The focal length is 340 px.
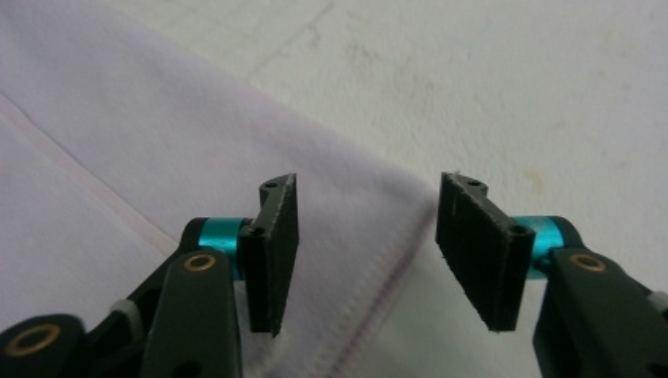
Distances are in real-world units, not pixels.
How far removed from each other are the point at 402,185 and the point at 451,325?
45mm

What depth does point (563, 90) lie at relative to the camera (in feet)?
0.504

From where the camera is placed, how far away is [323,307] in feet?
0.295

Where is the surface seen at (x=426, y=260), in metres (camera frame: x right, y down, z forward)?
(0.027, 0.021, 0.098)

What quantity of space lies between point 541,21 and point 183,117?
184 millimetres

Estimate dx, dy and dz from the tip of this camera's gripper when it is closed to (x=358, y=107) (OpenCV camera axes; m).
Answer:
(0.002, -0.041, 0.034)

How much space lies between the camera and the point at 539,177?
0.429 feet

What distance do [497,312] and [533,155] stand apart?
9.0 cm

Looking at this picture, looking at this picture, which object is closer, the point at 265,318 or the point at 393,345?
the point at 265,318

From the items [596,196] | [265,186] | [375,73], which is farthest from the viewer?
[375,73]

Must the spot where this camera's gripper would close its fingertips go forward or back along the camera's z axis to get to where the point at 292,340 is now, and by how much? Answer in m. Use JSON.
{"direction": "back", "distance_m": 0.026}

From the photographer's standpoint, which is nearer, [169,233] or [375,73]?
[169,233]

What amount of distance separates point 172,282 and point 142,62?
0.450 ft

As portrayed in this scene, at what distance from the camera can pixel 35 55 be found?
0.520ft

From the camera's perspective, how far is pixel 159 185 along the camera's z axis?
0.115 m

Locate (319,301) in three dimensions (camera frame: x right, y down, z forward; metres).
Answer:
(-0.004, 0.030, 0.091)

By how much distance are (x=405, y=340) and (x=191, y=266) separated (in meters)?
0.068

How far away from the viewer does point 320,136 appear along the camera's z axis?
13.7 centimetres

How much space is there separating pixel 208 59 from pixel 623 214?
7.17 inches

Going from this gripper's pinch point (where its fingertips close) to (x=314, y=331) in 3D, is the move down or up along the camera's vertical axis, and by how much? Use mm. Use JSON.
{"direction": "down", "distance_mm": 30}

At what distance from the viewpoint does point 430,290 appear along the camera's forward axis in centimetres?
10.9

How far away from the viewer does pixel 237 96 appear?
0.487 feet

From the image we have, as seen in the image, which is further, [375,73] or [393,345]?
[375,73]

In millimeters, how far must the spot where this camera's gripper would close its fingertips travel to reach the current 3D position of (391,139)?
40

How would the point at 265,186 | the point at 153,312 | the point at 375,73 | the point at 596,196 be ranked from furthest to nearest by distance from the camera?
1. the point at 375,73
2. the point at 596,196
3. the point at 265,186
4. the point at 153,312

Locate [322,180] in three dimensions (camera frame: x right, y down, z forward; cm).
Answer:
(-0.4, -0.3, 11.3)

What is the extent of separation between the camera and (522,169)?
13.3 centimetres
